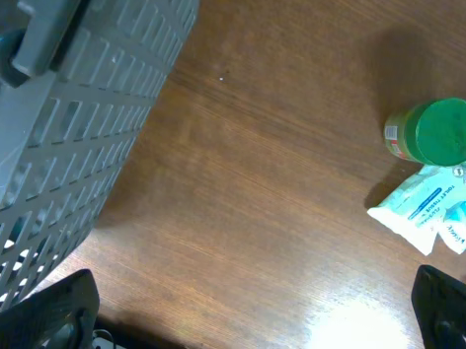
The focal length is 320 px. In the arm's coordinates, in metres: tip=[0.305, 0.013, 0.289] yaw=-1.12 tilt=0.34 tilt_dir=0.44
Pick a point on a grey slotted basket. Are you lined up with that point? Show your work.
Grey slotted basket: pixel (66, 120)
Going straight down, the gripper lands at: (256, 172)
Offset right in the picture ≈ -0.109 m
Offset up in the picture ≈ 0.053 m
Picture right, in the arm's axes = (cos(yaw), sin(yaw)) = (cos(-1.12), sin(-1.12)) = (0.436, -0.900)
Picture up, in the arm's axes = (-sin(yaw), cos(yaw)) = (0.900, 0.436)
Move = offset right * picture right + offset up * picture up = -0.109 * (0.436, -0.900) + 0.053 * (0.900, 0.436) = (0.000, 0.121) m
New position = tip + move = (0.305, 0.013) + (0.000, 0.121) = (0.305, 0.134) m
Distance to move = sqrt(0.000^2 + 0.121^2) = 0.121 m
Lined up (within 0.02 m)? 0.121 >= 0.02, so no
